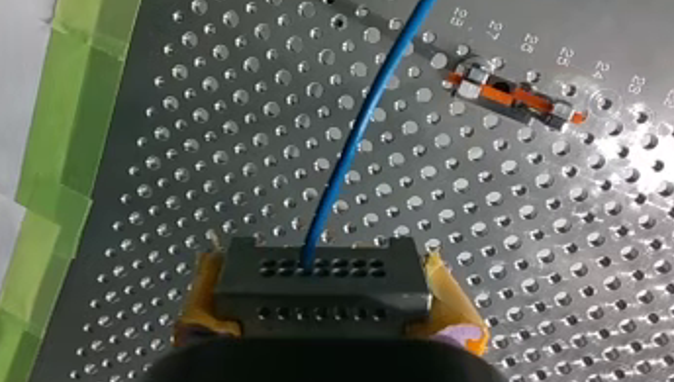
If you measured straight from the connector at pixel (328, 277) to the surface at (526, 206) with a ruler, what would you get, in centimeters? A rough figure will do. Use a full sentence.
The distance separating the connector at pixel (328, 277) and the surface at (526, 206) is roughly 25 centimeters.
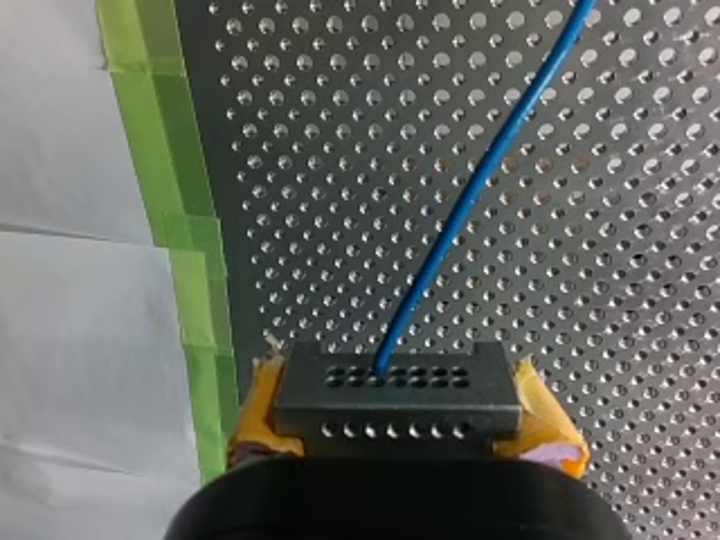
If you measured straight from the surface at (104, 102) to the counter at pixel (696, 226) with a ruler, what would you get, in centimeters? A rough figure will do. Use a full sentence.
The distance separating the surface at (104, 102) and the counter at pixel (696, 226) is roughly 37 centimeters.
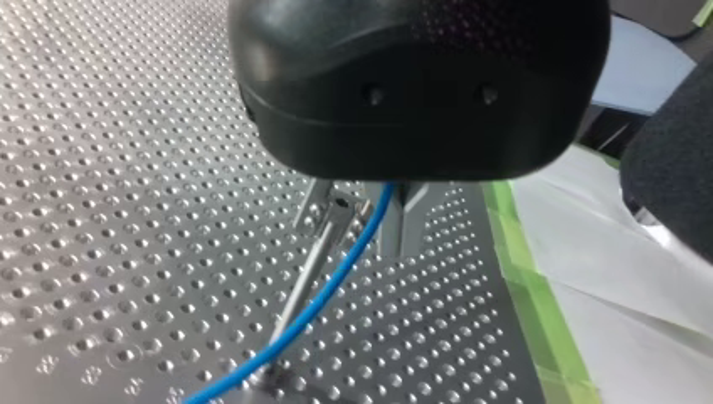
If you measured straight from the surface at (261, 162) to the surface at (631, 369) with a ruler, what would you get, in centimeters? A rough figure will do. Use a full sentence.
The distance separating the surface at (261, 162) and the surface at (631, 369) is roughly 36 centimeters.
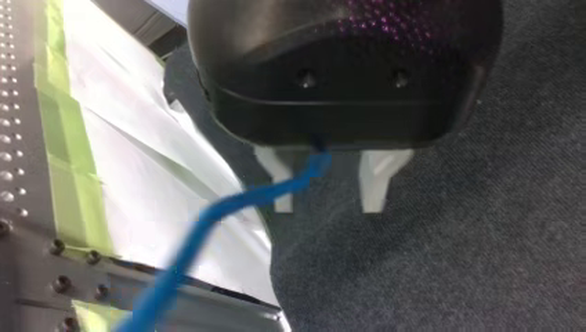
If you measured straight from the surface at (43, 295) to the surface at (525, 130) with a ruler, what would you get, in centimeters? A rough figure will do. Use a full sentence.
The distance separating the surface at (43, 295) and the surface at (525, 130) is roughly 53 centimeters.
